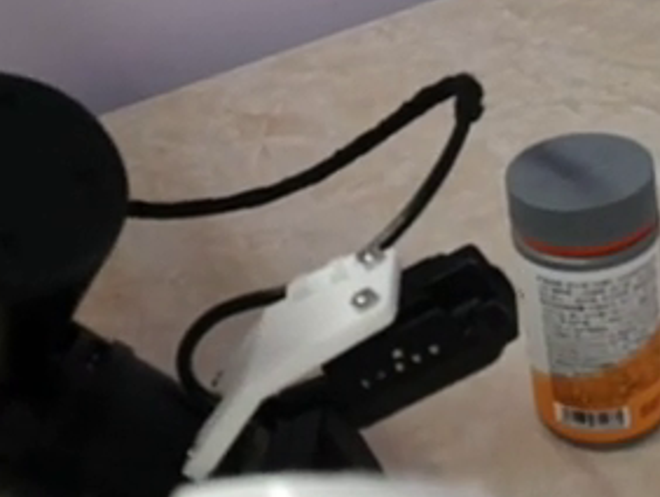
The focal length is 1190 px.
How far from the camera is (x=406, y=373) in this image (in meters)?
0.302

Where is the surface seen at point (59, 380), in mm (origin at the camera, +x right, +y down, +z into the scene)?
(-73, 36, 319)

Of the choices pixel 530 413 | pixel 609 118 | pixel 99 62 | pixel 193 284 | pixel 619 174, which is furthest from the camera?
pixel 99 62

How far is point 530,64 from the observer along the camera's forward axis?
716mm

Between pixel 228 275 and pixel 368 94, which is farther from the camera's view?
pixel 368 94

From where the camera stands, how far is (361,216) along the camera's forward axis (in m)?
0.606

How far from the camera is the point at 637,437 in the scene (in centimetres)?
44.2

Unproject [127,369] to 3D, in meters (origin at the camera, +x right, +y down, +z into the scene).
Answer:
(-0.057, 0.034, 0.333)

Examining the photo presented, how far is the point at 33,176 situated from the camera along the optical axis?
0.869 feet

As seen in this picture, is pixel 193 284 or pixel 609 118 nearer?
pixel 193 284

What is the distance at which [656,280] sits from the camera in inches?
16.09

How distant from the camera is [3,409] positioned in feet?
1.008

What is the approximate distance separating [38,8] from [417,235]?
33.5 centimetres

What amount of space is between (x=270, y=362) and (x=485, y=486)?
0.160 m

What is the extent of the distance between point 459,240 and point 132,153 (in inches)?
9.29

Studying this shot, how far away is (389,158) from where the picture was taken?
0.650m

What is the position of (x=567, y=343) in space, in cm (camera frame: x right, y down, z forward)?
(8.3, 3.3, 41.4)

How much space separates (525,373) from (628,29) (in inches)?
13.00

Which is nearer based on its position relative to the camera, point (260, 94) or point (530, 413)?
point (530, 413)

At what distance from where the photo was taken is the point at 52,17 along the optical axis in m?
0.773

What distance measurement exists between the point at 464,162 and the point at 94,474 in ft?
1.179

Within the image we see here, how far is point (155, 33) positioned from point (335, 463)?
0.543m

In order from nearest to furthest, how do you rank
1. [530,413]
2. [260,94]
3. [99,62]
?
1. [530,413]
2. [260,94]
3. [99,62]
